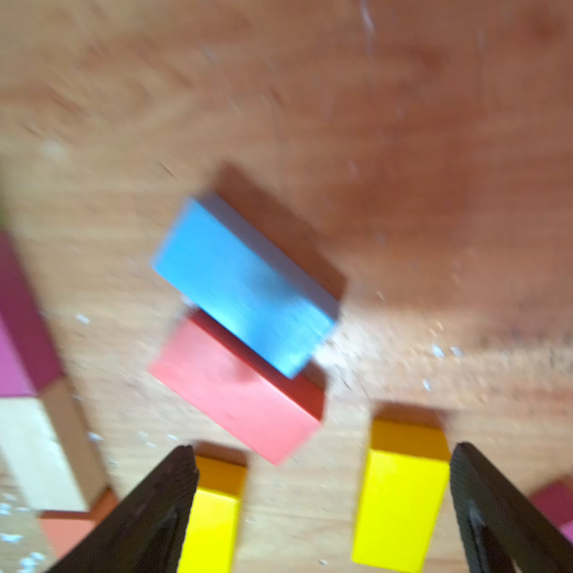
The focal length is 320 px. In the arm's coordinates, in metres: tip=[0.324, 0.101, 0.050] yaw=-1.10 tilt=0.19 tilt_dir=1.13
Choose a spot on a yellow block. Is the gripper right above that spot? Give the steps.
Yellow block: pixel (406, 480)
Where the gripper would land: (337, 386)
Gap right in the picture ≈ 0.028 m
Gap up in the picture ≈ -0.027 m
Picture right, in the arm's axes = (cos(yaw), sin(yaw)) = (cos(-1.10), sin(-1.10)) = (0.454, -0.891)
Picture up, in the arm's axes = (-sin(yaw), cos(yaw)) = (0.891, 0.454)
Move = gap right × picture right + gap up × picture up = 0.028 × (0.454, -0.891) + (-0.027) × (0.891, 0.454) = (-0.011, -0.037) m
Target = tip + move = (0.324, 0.101) + (-0.011, -0.037) = (0.313, 0.064) m
Distance to move = √((-0.011)² + (-0.037)²) = 0.039 m
Lined up (within 0.02 m)? 0.039 ≥ 0.02, so no
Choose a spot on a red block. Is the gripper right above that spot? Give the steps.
Red block: pixel (269, 408)
Where the gripper would land: (337, 386)
Gap right in the picture ≈ -0.023 m
Gap up in the picture ≈ 0.001 m
Picture right, in the arm's axes = (cos(yaw), sin(yaw)) = (cos(-1.10), sin(-1.10)) = (0.454, -0.891)
Picture up, in the arm's axes = (-sin(yaw), cos(yaw)) = (0.891, 0.454)
Move = gap right × picture right + gap up × picture up = -0.023 × (0.454, -0.891) + 0.001 × (0.891, 0.454) = (-0.010, 0.021) m
Target = tip + move = (0.324, 0.101) + (-0.010, 0.021) = (0.314, 0.122) m
Distance to move = √((-0.010)² + 0.021²) = 0.023 m
Lined up (within 0.02 m)? 0.023 ≥ 0.02, so no
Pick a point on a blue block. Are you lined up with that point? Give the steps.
Blue block: pixel (217, 259)
Where the gripper would land: (337, 386)
Gap right in the picture ≈ -0.037 m
Gap up in the picture ≈ 0.053 m
Picture right, in the arm's axes = (cos(yaw), sin(yaw)) = (cos(-1.10), sin(-1.10)) = (0.454, -0.891)
Picture up, in the arm's axes = (-sin(yaw), cos(yaw)) = (0.891, 0.454)
Move = gap right × picture right + gap up × picture up = -0.037 × (0.454, -0.891) + 0.053 × (0.891, 0.454) = (0.030, 0.057) m
Target = tip + move = (0.324, 0.101) + (0.030, 0.057) = (0.354, 0.158) m
Distance to move = √(0.030² + 0.057²) = 0.064 m
Lined up (within 0.02 m)? 0.064 ≥ 0.02, so no
